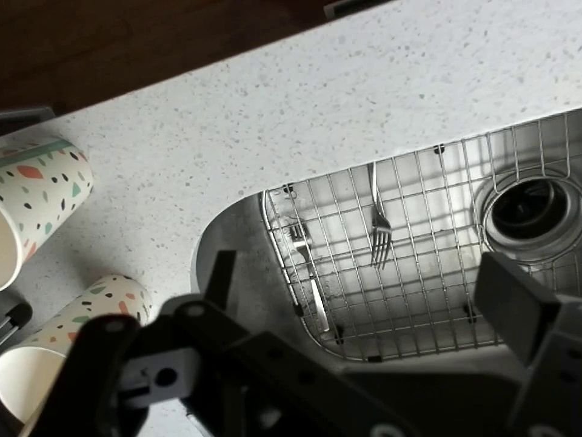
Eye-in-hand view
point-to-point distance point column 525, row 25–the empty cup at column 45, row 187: 32cm
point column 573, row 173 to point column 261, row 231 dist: 39cm
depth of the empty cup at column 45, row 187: 29cm
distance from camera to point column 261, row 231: 60cm
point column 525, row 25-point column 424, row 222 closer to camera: point column 525, row 25
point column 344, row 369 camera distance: 67cm
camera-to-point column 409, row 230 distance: 59cm
